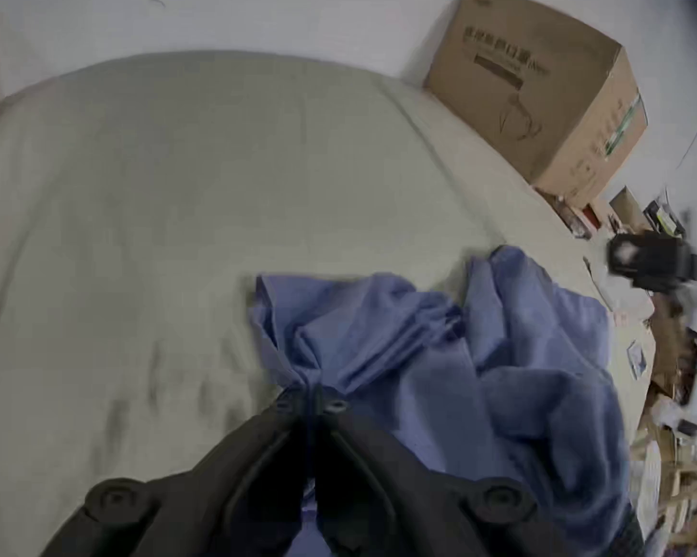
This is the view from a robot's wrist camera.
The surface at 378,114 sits 44.7 cm from the camera.
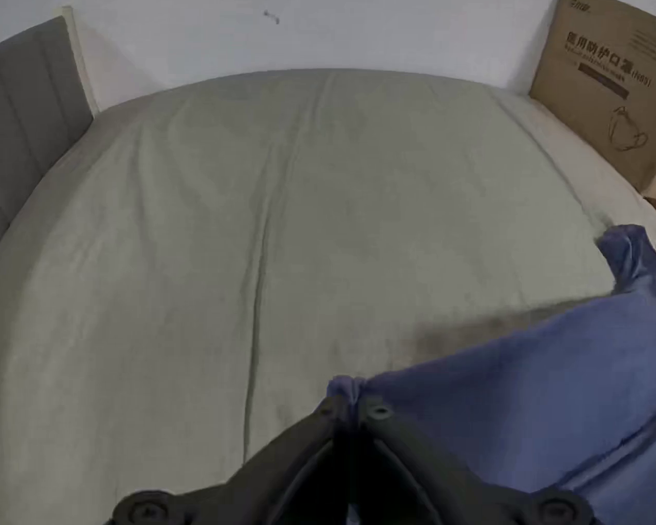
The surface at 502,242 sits 30.6 cm from the camera.
